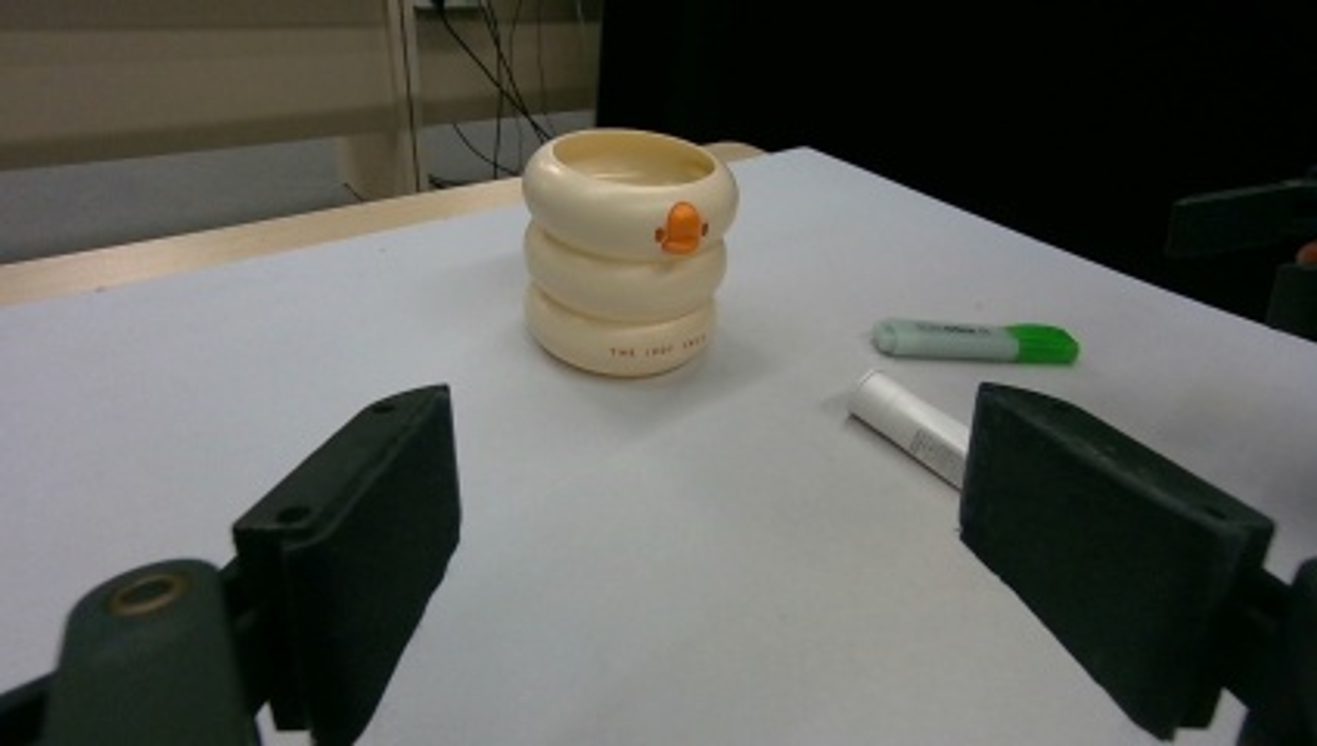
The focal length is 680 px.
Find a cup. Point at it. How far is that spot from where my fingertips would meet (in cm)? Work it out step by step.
Where the fingertips would meet: pixel (719, 412), depth ≈ 11.2 cm
Cup: pixel (625, 247), depth ≈ 28.7 cm
Ahead = object depth − fingertip depth = 28.7 − 11.2 = 17.5 cm
Right of the fingertips ≈ -2.3 cm
Down from the fingertips ≈ -6.0 cm
Total distance = √(ahead² + right² + down²) = √(17.5² + (-2.3)² + (-6.0)²) = 18.6 cm
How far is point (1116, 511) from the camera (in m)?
0.07
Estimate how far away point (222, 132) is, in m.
1.44
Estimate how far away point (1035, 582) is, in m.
0.08
